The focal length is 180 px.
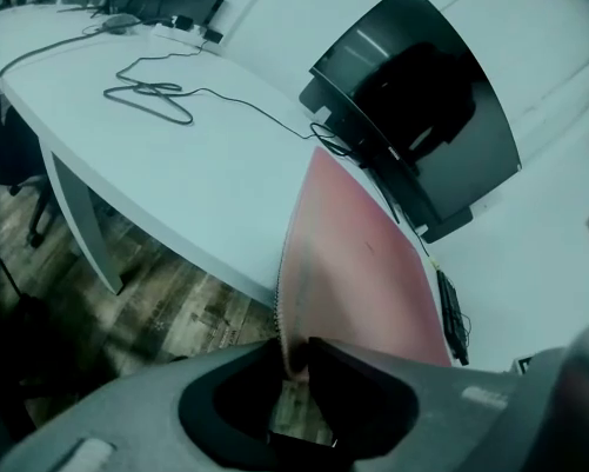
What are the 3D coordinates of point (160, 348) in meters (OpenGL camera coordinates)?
(-0.537, -0.435, -0.526)

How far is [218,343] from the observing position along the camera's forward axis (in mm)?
684

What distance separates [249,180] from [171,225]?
0.279ft

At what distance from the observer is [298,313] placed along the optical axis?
11.3 cm

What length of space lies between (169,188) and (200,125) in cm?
10.1

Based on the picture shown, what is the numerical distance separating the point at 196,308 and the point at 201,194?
0.79 meters

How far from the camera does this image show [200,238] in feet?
0.33

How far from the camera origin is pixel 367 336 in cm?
13.3

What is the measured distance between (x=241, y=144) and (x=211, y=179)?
0.259 ft

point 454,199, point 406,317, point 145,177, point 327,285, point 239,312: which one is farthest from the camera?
point 239,312

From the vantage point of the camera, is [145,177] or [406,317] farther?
[406,317]

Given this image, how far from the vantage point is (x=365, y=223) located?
0.26 metres

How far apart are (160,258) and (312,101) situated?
34.96 inches

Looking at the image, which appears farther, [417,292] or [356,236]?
[417,292]

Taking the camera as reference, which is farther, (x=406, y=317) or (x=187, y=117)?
(x=406, y=317)

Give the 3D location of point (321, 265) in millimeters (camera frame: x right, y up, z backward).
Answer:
(22, -24, -144)

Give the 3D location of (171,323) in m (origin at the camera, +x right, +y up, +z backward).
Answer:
(-0.524, -0.356, -0.610)

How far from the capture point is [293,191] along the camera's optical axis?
19.2cm

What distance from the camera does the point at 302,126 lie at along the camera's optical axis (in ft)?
1.28

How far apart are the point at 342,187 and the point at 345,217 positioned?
0.08 meters

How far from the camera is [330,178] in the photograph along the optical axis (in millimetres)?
269

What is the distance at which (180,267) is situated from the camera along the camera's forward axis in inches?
30.11

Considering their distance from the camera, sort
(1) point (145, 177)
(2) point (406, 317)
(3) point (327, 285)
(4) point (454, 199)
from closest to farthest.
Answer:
1. (1) point (145, 177)
2. (3) point (327, 285)
3. (2) point (406, 317)
4. (4) point (454, 199)
